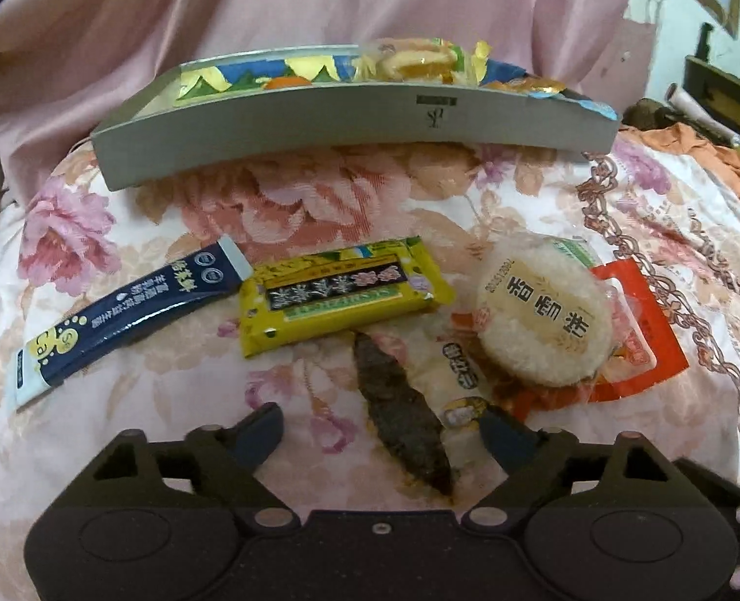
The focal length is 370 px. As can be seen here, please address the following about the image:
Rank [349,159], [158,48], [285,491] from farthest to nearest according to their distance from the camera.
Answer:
[158,48], [349,159], [285,491]

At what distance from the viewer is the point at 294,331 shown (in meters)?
0.166

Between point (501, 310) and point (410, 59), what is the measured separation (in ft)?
0.479

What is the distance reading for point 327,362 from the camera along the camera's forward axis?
0.168 metres

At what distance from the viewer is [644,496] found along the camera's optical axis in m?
0.050

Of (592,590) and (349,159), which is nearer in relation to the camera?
(592,590)

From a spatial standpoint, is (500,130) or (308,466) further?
(500,130)

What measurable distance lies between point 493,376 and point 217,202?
184 mm

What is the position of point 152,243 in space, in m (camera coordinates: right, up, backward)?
(-0.136, 0.038, -0.199)

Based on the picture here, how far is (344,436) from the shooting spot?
145 mm

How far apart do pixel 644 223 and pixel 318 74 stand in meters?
0.364

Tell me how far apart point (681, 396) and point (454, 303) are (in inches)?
6.19

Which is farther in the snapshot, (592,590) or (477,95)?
(477,95)

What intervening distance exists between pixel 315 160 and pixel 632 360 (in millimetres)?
216

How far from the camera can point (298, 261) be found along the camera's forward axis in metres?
0.191

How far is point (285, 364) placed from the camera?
16.5 centimetres

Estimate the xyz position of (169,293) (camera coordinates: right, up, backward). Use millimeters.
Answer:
(-106, 5, -174)

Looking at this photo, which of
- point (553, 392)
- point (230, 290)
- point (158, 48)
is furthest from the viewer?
point (158, 48)

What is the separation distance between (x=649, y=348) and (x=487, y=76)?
0.328 meters

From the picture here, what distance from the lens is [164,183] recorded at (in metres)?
0.193

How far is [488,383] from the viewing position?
16.3cm

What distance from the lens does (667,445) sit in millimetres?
136

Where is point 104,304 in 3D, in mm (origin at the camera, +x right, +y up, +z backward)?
(-146, 1, -162)
